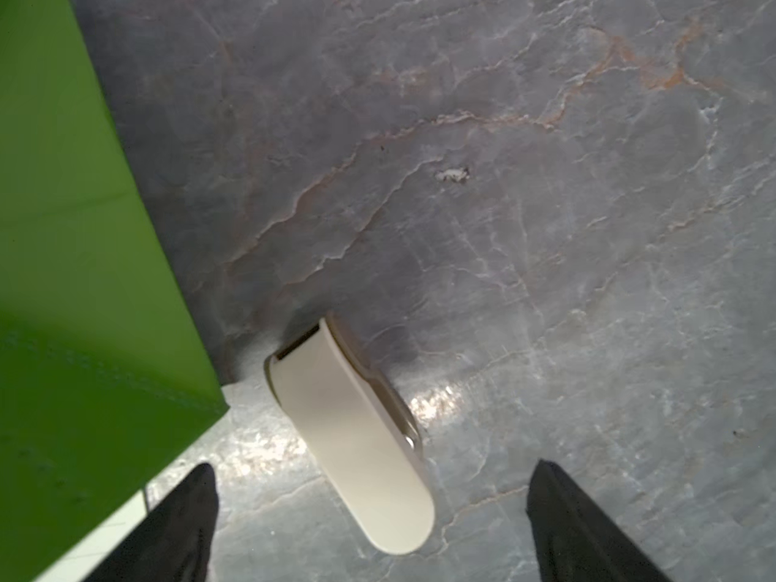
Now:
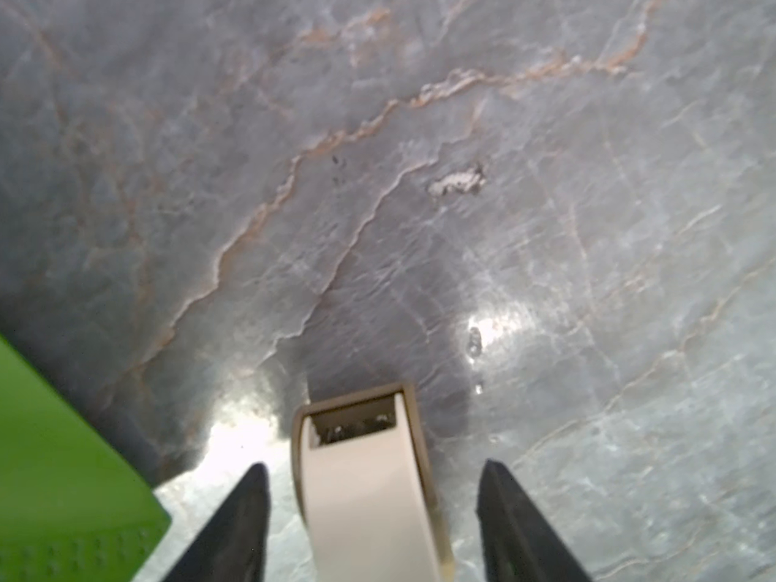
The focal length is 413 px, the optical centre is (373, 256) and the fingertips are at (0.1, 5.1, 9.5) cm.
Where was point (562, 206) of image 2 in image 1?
[513, 201]
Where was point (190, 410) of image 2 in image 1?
[255, 302]
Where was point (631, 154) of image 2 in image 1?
[555, 175]
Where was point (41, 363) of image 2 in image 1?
[161, 250]
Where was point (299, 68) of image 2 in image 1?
[370, 92]
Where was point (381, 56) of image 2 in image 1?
[418, 94]
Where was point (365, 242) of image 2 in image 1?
[392, 203]
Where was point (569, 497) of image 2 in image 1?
[506, 412]
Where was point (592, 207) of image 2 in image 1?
[531, 204]
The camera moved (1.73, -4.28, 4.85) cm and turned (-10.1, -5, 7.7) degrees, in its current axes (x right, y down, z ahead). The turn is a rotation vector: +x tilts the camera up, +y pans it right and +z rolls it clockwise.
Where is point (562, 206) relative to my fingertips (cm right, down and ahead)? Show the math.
In image 1: (513, 201)
Lens distortion: small
Corrected for the turn = (513, 201) rotated by (10.1, 5, -7.7) degrees = (547, 98)
Disparity in y = 98 - 206 = -108 px
Pixels from centre = 98 - 256 = -158 px
Depth = (focal length * move down - pixels from centre * move ahead) / disparity = (413 * (-4.28) - (-158) * 4.85) / (-108) = (-1767.64 - (-766.3)) / (-108) = -1001.34 / (-108) = 9.3 cm
Right of the camera = (x - centre x) * depth / focal length = (562 - 373) * 9.3 / 413 = 4.3 cm
Down from the camera = (y - centre y) * depth / focal length = (206 - 256) * 9.3 / 413 = -1.1 cm
Offset = (right, down, depth) - fingertips = (4.3, -1.1, 9.3) - (0.1, 5.1, 9.5) = (4.2, -6.2, -0.2) cm
Would closing now pinch that exact spot? no
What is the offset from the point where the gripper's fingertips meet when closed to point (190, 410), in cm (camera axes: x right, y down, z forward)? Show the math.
In image 1: (255, 302)
Lens distortion: small
Corrected for the turn = (255, 302) rotated by (10.1, 5, -7.7) degrees = (296, 242)
Disparity in y = 242 - 410 = -168 px
Pixels from centre = 242 - 256 = -14 px
Depth = (focal length * move down - pixels from centre * move ahead) / disparity = (413 * (-4.28) - (-14) * 4.85) / (-168) = (-1767.64 - (-67.9)) / (-168) = -1699.74 / (-168) = 10.1 cm
Right of the camera ≈ -4.5 cm
Down from the camera ≈ 3.5 cm
Offset = (right, down, depth) - fingertips = (-4.5, 3.5, 10.1) - (0.1, 5.1, 9.5) = (-4.6, -1.6, 0.6) cm
Would closing now pinch that exact spot? maybe
